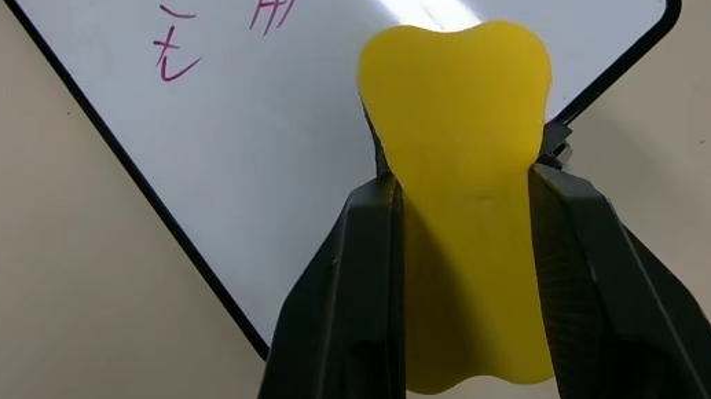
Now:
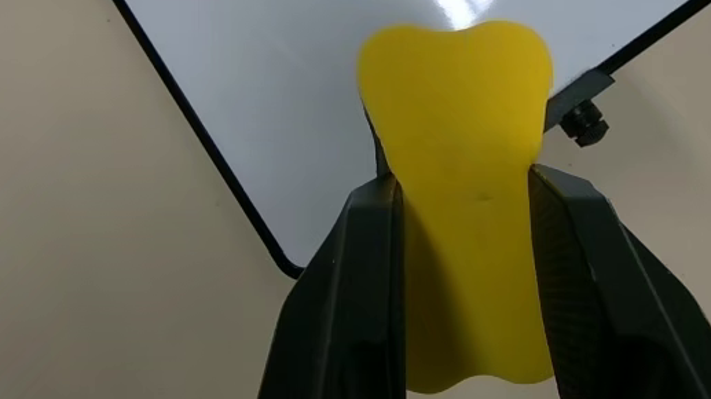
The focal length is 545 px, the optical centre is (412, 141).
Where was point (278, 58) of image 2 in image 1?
[242, 144]
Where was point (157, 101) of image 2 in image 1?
[128, 198]
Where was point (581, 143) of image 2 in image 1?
hidden
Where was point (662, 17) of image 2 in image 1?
[612, 62]
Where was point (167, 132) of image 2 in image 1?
[140, 229]
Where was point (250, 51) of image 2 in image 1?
[215, 140]
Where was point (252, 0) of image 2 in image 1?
[212, 90]
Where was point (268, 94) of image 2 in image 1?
[236, 180]
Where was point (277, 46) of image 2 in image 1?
[240, 132]
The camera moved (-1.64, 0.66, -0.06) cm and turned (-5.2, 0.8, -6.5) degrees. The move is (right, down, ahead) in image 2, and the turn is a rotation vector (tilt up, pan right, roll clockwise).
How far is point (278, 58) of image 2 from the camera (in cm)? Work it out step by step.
Same point in image 1: (242, 144)
Lens distortion: small
Corrected for the turn = (242, 144) rotated by (5.2, -0.8, 6.5) degrees = (236, 74)
Parallax in x = 236 - 278 = -42 px
Pixels from centre = 236 - 412 = -176 px
Depth = (focal length · move right - pixels from centre · move ahead) / parallax = (545 · (-1.64) - (-176) · (-0.06)) / (-42) = (-893.8 - 10.56) / (-42) = -904.36 / (-42) = 21.5 cm
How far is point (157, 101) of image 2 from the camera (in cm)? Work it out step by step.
Same point in image 1: (128, 198)
Lens distortion: small
Corrected for the turn = (128, 198) rotated by (5.2, -0.8, 6.5) degrees = (117, 116)
Parallax in x = 117 - 157 = -40 px
Pixels from centre = 117 - 412 = -295 px
Depth = (focal length · move right - pixels from centre · move ahead) / parallax = (545 · (-1.64) - (-295) · (-0.06)) / (-40) = (-893.8 - 17.7) / (-40) = -911.5 / (-40) = 22.8 cm
